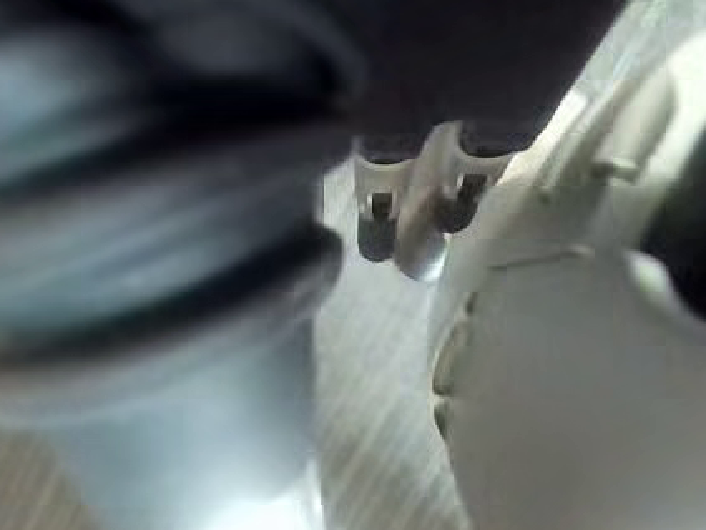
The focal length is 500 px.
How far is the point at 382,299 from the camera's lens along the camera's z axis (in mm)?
566

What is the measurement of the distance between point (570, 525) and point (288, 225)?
0.376ft

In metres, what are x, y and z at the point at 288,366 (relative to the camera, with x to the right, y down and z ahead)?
(-0.009, 0.015, 0.071)

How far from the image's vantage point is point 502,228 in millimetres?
216

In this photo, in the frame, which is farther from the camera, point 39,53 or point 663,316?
point 663,316

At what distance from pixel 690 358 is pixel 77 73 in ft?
0.418

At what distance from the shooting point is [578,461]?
13.1cm

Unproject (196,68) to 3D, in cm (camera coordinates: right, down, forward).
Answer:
(-1.5, -1.9, 4.8)

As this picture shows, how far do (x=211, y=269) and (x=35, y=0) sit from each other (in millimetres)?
30

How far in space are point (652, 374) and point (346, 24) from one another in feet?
0.355

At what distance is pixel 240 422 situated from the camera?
0.071m

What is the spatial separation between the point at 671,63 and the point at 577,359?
0.351 ft

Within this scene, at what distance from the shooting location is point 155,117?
47 mm

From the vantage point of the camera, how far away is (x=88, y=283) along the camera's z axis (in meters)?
0.048

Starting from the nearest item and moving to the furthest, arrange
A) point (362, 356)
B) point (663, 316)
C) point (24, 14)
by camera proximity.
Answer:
point (24, 14) → point (663, 316) → point (362, 356)

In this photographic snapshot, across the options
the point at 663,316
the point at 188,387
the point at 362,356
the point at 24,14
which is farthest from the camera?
the point at 362,356

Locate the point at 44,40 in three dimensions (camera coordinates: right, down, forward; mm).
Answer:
(-26, -19, 39)

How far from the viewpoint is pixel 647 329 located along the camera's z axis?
0.131m

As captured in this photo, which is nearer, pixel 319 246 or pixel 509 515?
pixel 319 246

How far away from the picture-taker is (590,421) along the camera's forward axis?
132 millimetres

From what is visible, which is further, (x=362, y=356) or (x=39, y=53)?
(x=362, y=356)

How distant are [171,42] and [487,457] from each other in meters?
0.160

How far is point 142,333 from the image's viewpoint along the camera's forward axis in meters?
0.052
